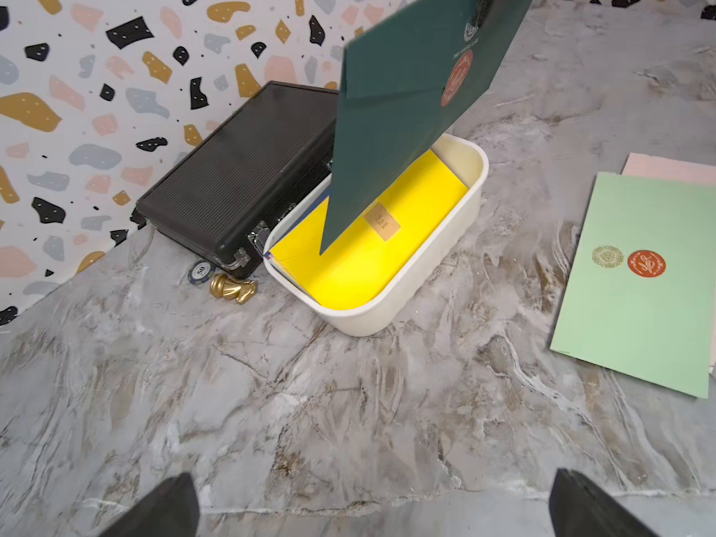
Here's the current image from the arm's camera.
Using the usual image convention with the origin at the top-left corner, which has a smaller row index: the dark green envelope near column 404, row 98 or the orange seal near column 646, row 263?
the dark green envelope
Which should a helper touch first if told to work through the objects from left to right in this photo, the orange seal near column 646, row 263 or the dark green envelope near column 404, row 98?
the dark green envelope
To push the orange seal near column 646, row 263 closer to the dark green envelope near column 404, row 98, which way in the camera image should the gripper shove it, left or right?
left
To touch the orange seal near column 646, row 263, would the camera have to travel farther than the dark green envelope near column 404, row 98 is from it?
yes
